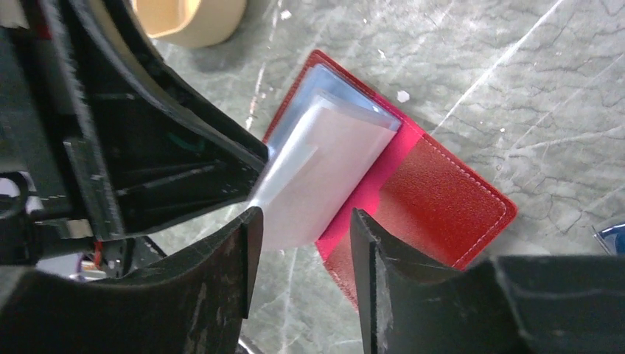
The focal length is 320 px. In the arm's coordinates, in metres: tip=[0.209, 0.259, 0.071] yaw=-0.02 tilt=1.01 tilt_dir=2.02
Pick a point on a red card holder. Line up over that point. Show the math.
Red card holder: at (424, 195)
Where the gripper would land: (368, 204)
Gap right in the picture ≈ 0.037 m
Gap up in the picture ≈ 0.008 m
Picture right, in the arm's axes = (cos(yaw), sin(yaw)) = (cos(-0.02), sin(-0.02)) = (1.000, -0.020)
Picture up, in the arm's axes = (-sin(yaw), cos(yaw)) = (0.020, 1.000)
Move = gap right × picture right + gap up × picture up = 0.037 × (1.000, -0.020) + 0.008 × (0.020, 1.000) = (0.037, 0.007) m
New position = tip + move = (0.209, 0.259) + (0.037, 0.007) = (0.246, 0.266) m
Distance to move = √(0.037² + 0.007²) = 0.038 m
Already lined up (within 0.02 m)? 0.038 ≥ 0.02, so no
